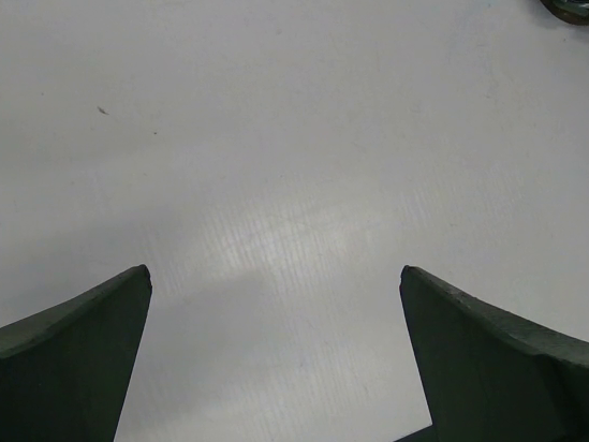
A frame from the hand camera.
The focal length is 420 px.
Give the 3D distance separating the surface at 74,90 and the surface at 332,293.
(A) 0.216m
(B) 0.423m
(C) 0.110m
(A) 0.216m
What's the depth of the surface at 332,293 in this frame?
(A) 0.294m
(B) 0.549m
(A) 0.294m
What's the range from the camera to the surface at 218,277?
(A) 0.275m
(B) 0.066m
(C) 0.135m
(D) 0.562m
(A) 0.275m
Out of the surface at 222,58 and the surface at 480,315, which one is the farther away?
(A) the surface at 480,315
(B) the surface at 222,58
(B) the surface at 222,58
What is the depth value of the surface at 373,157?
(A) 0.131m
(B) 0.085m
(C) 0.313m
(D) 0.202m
(C) 0.313m
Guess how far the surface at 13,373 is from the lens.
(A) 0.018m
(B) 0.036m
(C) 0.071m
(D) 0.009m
(C) 0.071m
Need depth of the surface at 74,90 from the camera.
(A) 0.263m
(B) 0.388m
(A) 0.263m
